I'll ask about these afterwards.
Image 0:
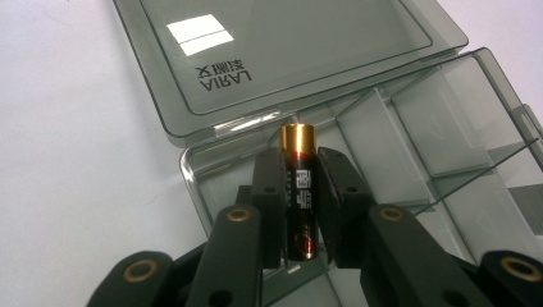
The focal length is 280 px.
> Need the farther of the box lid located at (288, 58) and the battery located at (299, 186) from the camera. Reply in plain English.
The box lid is more distant.
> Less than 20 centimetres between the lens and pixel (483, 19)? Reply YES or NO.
NO
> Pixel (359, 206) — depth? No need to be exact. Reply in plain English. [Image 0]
It's roughly 7 centimetres from the lens.
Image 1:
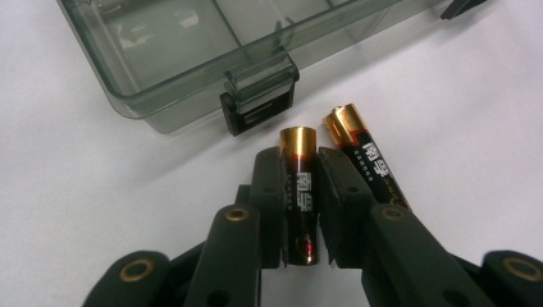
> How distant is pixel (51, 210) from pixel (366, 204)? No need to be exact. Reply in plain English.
11 centimetres
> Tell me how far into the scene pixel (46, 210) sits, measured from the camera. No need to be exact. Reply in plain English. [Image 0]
12 centimetres from the camera.
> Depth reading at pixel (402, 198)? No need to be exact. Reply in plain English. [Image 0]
Depth: 15 centimetres.
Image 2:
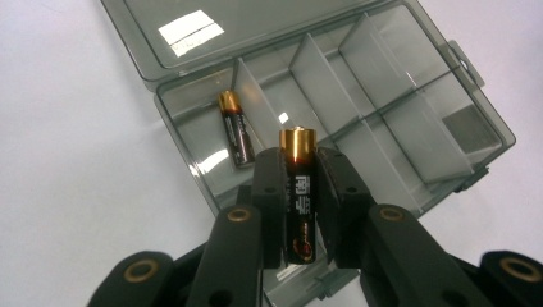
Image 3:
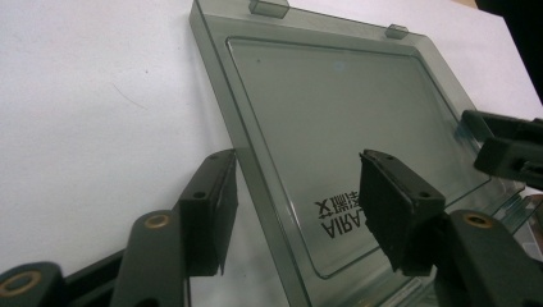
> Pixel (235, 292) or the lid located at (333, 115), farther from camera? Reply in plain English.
The lid located at (333, 115) is further away.
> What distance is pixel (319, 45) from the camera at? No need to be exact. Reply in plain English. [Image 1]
About 10 centimetres from the camera.
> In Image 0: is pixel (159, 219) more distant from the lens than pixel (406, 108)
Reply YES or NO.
NO
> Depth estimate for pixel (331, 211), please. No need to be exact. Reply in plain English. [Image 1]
I'd estimate 8 centimetres.
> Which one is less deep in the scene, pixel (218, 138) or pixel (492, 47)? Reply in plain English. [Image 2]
Pixel (218, 138) is in front.
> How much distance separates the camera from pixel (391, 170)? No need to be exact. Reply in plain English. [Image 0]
15 centimetres, roughly.
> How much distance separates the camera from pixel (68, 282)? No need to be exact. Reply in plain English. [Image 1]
Close to 10 centimetres.
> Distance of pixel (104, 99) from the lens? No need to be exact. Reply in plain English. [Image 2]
Roughly 17 centimetres.
